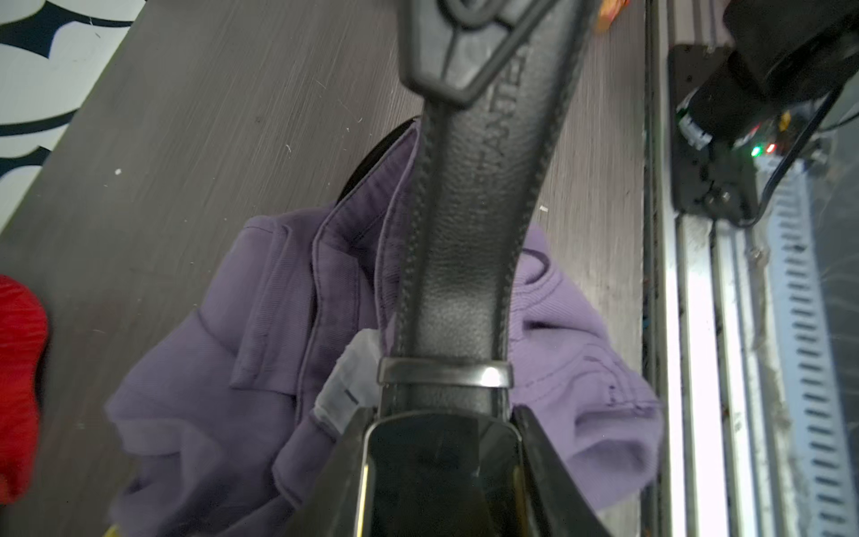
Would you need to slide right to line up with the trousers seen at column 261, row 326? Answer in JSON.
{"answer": false}
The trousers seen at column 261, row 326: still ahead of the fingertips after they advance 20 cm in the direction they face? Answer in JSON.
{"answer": false}
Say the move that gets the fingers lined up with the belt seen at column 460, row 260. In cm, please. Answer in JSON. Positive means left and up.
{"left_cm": -0.6, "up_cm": 5.0}
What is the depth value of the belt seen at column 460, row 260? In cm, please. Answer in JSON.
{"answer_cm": 8.2}
